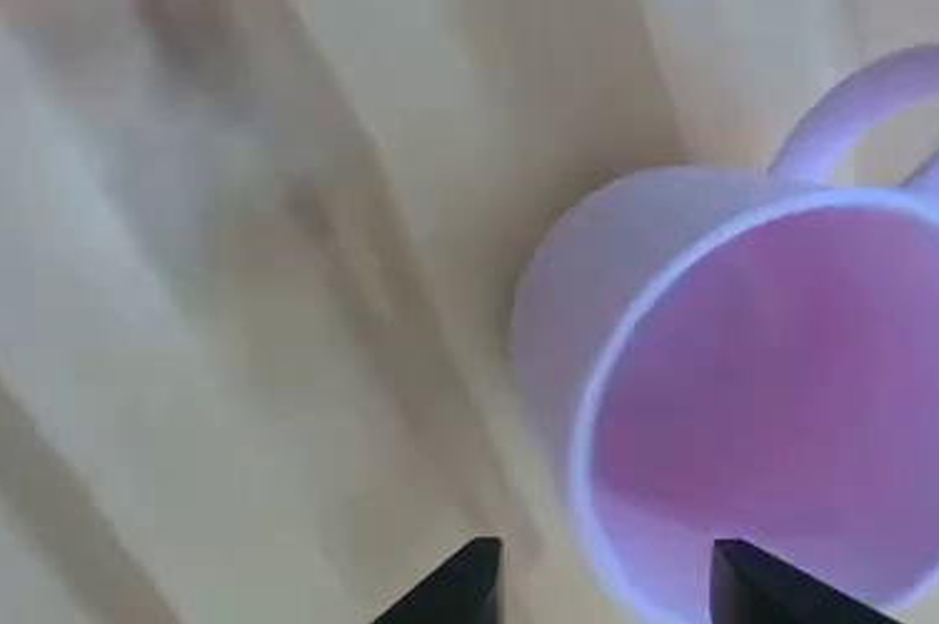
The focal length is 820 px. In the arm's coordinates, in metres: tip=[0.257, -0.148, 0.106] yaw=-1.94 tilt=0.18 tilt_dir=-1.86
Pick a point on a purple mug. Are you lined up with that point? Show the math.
Purple mug: at (792, 398)
Where the gripper would land: (524, 378)
Offset right in the image ≈ 0.068 m
Offset up in the image ≈ -0.007 m
Image right, in the arm's axes = (cos(yaw), sin(yaw)) = (cos(-1.94), sin(-1.94)) = (-0.361, -0.933)
Image up, in the arm's axes = (-sin(yaw), cos(yaw)) = (0.933, -0.361)
Move = offset right × image right + offset up × image up = 0.068 × (-0.361, -0.933) + (-0.007) × (0.933, -0.361) = (-0.031, -0.061) m
Goal = tip + move = (0.257, -0.148) + (-0.031, -0.061) = (0.226, -0.209) m
Length of the move = √((-0.031)² + (-0.061)²) = 0.068 m
Lined up (within 0.02 m)? 0.068 ≥ 0.02, so no
